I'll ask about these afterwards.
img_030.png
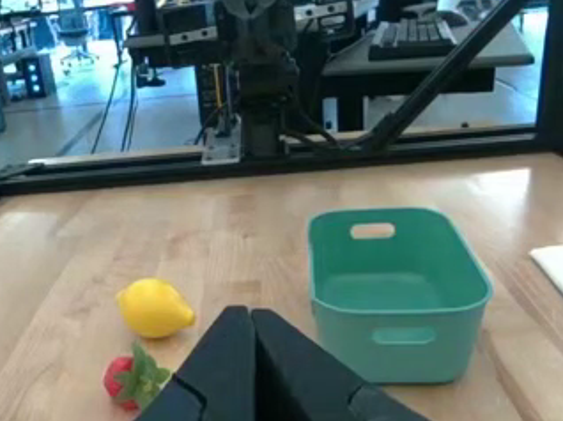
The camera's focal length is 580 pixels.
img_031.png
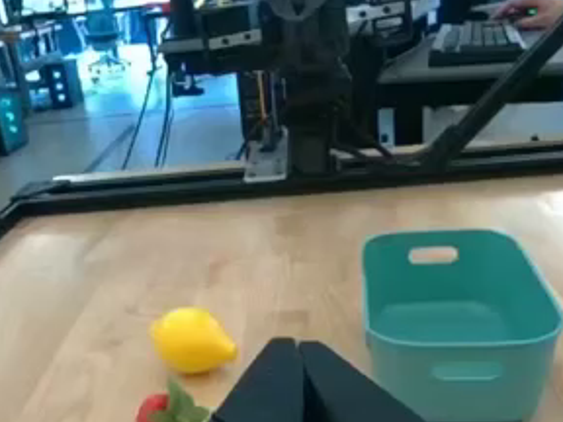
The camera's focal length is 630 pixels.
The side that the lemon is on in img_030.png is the left.
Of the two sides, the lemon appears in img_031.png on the left.
